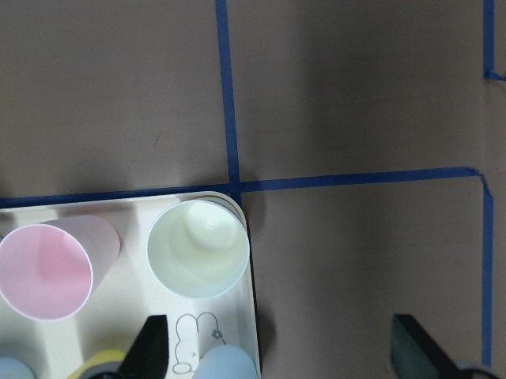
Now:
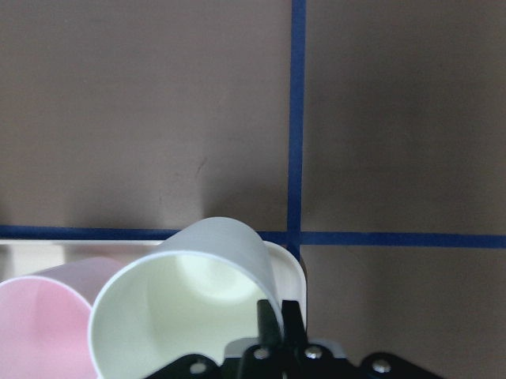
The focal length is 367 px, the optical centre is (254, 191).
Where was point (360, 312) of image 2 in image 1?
[292, 240]
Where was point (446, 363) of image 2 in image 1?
[360, 274]
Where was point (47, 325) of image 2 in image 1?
[49, 267]
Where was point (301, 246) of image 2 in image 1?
[241, 194]
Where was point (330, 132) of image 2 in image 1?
[254, 103]
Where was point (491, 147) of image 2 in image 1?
[378, 104]
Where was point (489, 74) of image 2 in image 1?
[371, 48]
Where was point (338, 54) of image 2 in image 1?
[255, 42]
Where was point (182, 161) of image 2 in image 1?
[143, 135]
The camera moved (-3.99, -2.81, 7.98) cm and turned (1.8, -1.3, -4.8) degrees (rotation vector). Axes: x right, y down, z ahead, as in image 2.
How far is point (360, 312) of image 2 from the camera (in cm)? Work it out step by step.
Match in image 1: (292, 240)
Lens distortion: small
With the camera's turn undone = (292, 240) rotated by (-1.8, 1.3, 4.8) degrees = (296, 255)
Disparity in x = 296 - 360 = -64 px
Pixels from centre = 296 - 254 = 42 px
Depth = (focal length × move right - pixels from centre × move ahead) / disparity = (367 × (-3.99) - 42 × 7.98) / (-64) = (-1464.33 - 335.16) / (-64) = -1799.49 / (-64) = 28.1 cm
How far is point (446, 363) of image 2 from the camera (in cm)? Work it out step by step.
Match in image 1: (360, 274)
Lens distortion: small
With the camera's turn undone = (360, 274) rotated by (-1.8, 1.3, 4.8) degrees = (362, 296)
Disparity in x = 362 - 446 = -84 px
Pixels from centre = 362 - 254 = 108 px
Depth = (focal length × move right - pixels from centre × move ahead) / disparity = (367 × (-3.99) - 108 × 7.98) / (-84) = (-1464.33 - 861.84) / (-84) = -2326.17 / (-84) = 27.7 cm
